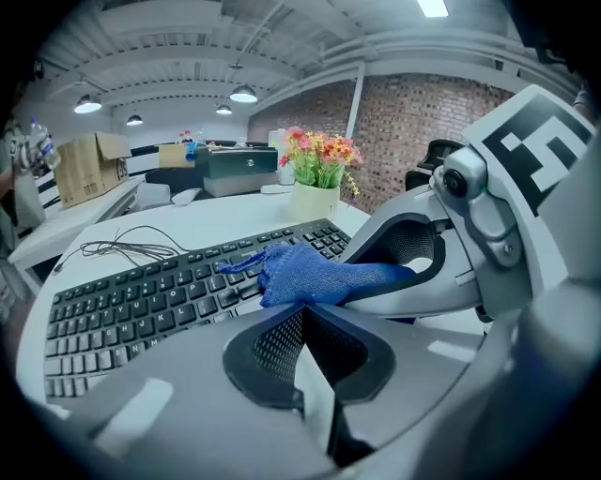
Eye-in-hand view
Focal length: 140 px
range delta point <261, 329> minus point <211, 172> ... -0.248 metres
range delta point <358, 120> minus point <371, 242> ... 1.571 metres
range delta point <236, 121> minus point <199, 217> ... 3.674 metres
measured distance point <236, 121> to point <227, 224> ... 5.952 metres
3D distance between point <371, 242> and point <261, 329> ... 0.101 metres
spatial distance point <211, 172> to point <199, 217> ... 0.133 metres
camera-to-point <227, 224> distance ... 0.250 metres
